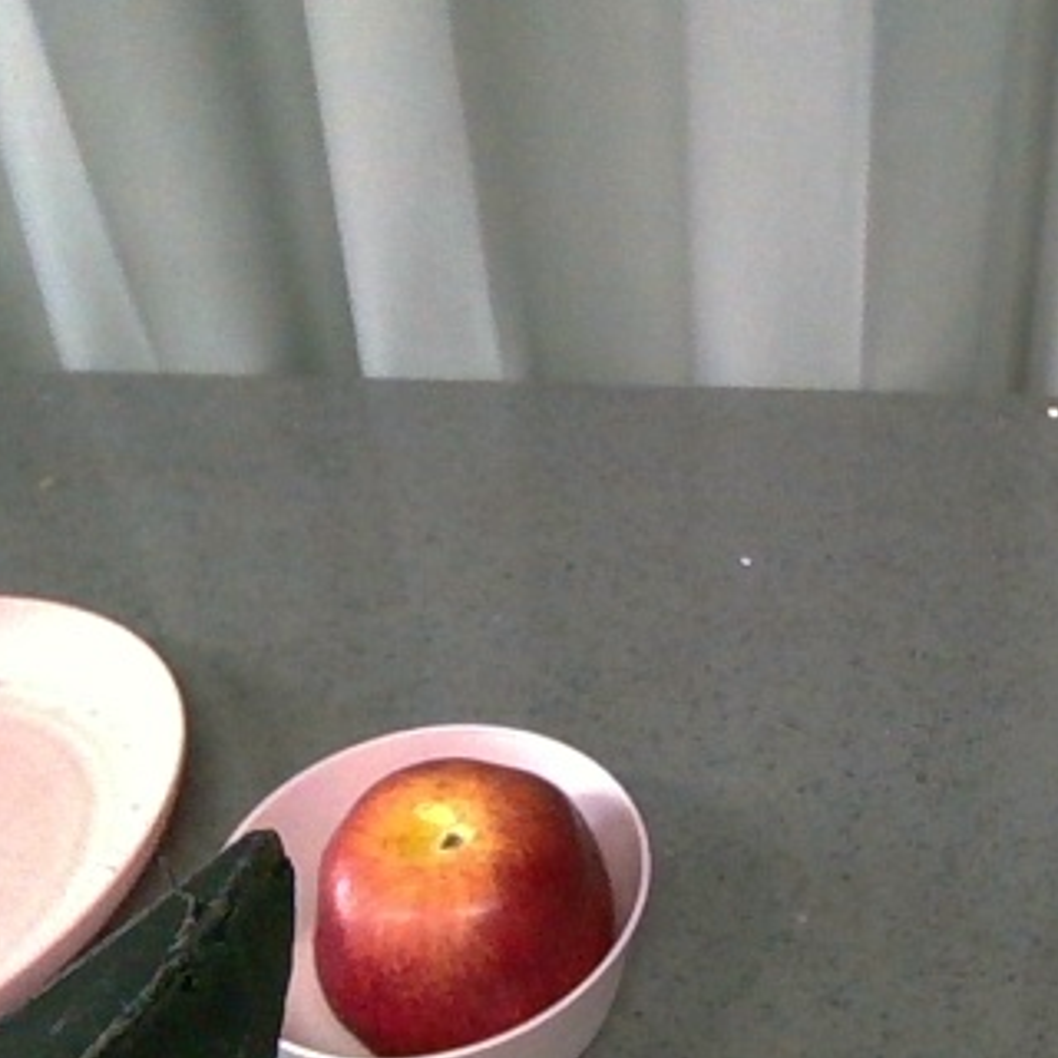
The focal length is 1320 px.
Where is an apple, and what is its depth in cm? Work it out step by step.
Location: (467, 914)
Edge pixels: (314, 946), (600, 851)
Size in the image = √((600 − 314)² + (946 − 851)²) = 301 px
Physical size ≈ 8.0 cm
Depth = focal length × physical size / size in the image = 1320 × 8.0 / 301 = 35.1 cm
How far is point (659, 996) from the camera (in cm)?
38.7
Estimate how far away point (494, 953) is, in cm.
33.8
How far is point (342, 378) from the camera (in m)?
0.78
